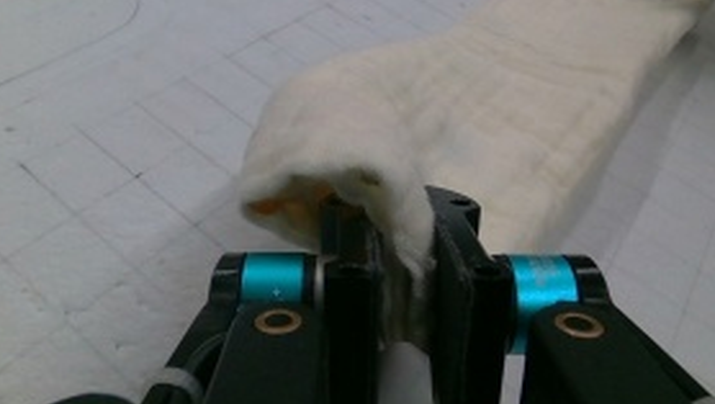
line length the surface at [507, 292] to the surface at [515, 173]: 4.0 inches.
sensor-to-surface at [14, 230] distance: 5.5 inches.
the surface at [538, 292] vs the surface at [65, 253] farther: The surface at [65, 253].
